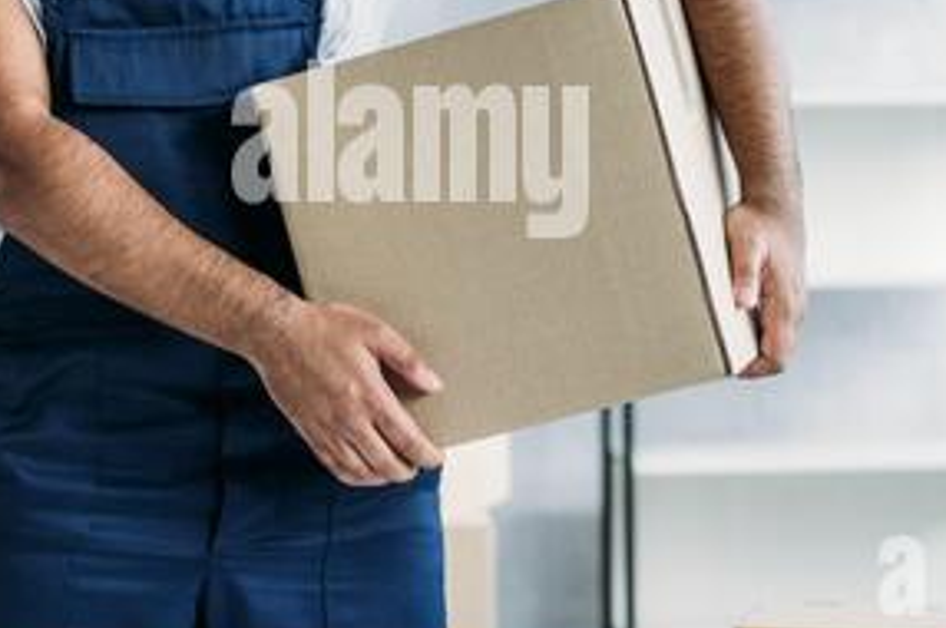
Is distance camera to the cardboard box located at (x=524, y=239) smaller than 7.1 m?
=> Yep.
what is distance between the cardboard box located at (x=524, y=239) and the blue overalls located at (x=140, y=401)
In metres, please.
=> About 0.38 m, straight-line.
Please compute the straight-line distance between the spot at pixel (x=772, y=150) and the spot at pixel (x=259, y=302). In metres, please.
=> roughly 0.50 m
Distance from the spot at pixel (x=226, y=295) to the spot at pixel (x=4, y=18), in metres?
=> Roughly 0.30 m in a straight line.
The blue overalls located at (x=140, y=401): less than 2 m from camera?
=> Nope.
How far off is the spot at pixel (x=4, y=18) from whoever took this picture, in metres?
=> It's about 2.92 m away.
